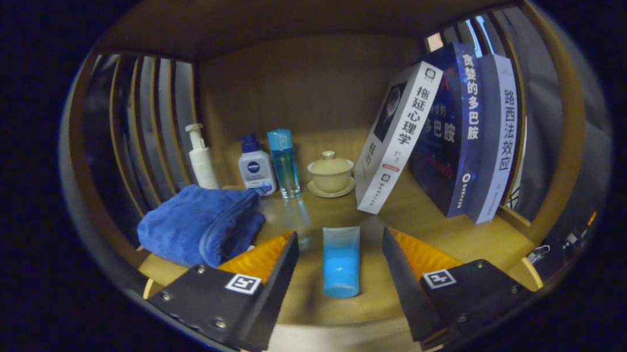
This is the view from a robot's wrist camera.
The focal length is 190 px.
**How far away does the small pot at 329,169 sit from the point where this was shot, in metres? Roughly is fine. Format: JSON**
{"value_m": 0.31}

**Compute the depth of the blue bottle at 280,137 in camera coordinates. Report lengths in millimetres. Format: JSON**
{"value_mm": 292}

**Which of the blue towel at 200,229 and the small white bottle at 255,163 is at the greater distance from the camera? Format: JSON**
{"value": "small white bottle"}

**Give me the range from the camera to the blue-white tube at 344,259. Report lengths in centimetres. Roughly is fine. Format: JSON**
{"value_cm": 16}

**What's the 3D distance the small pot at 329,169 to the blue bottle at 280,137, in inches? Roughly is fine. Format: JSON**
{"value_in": 4}

